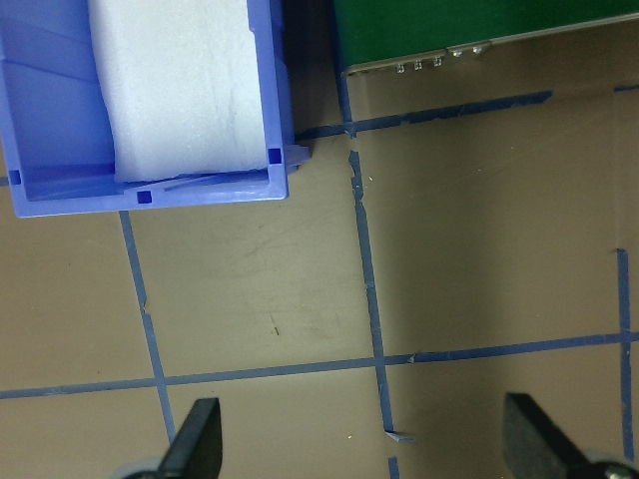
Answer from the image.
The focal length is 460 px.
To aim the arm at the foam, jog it 14.0 cm left and 18.5 cm up.
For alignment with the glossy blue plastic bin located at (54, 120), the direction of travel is left.
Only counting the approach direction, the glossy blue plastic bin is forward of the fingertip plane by 21.2 cm.
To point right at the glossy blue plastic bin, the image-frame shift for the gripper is up.
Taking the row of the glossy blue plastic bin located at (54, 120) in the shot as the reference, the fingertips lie below it.
